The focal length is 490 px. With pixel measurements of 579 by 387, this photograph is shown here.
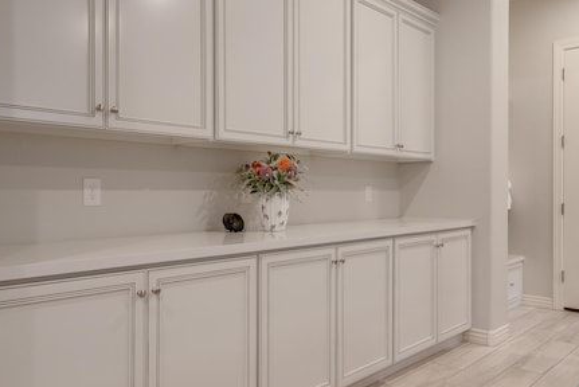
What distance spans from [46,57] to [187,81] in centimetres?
56

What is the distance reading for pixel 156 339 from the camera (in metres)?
1.74

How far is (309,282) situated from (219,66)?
3.55 feet

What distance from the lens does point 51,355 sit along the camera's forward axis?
1.53 m

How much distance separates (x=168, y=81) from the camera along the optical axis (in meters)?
2.06

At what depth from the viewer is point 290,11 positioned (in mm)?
2532

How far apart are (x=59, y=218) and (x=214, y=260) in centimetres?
67

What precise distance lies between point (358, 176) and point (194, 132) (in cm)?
161

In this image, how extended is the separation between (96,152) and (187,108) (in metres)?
0.44

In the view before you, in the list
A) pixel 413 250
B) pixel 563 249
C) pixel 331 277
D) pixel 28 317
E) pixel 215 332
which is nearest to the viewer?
pixel 28 317

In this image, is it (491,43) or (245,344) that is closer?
(245,344)

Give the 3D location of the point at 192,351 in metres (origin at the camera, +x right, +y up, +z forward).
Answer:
(-0.36, -0.60, 1.85)

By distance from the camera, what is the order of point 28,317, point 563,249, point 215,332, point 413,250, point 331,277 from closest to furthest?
point 28,317, point 215,332, point 331,277, point 413,250, point 563,249

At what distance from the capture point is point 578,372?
9.50ft

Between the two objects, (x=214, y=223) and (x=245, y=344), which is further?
(x=214, y=223)

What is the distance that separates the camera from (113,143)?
7.20ft

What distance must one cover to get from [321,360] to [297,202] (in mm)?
996

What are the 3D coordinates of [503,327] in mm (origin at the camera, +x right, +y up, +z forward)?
(1577, -985, 3520)

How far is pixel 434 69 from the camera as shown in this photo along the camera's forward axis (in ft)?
12.0

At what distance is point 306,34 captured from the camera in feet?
8.69

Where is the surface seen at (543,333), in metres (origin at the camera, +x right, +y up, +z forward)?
(1.97, -1.09, 3.68)

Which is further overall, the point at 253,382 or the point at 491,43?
the point at 491,43

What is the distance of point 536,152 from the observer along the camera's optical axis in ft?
14.7
